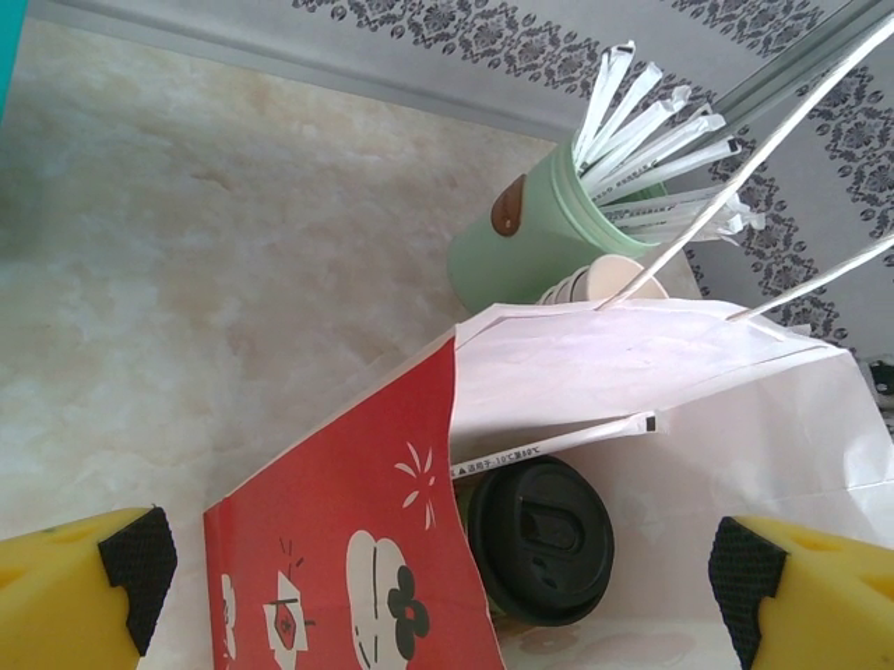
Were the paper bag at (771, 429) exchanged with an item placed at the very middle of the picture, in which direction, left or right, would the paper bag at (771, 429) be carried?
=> left
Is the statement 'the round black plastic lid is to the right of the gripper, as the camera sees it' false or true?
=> true
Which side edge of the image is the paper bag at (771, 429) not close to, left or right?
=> left
